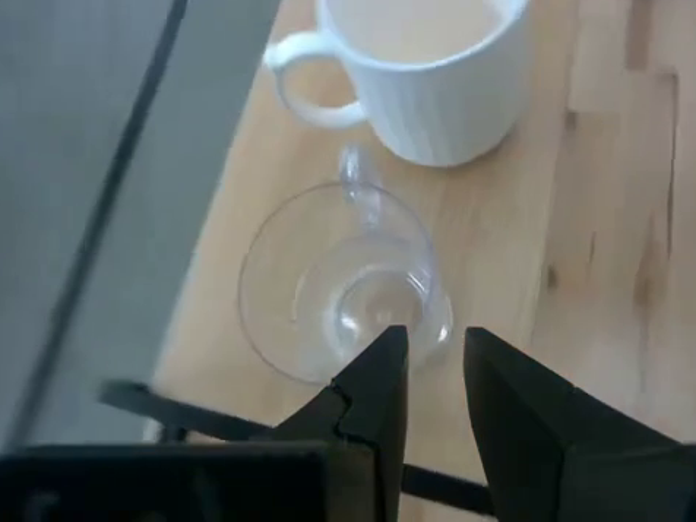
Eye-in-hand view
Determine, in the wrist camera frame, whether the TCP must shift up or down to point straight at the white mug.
Up
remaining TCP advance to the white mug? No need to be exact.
4 inches
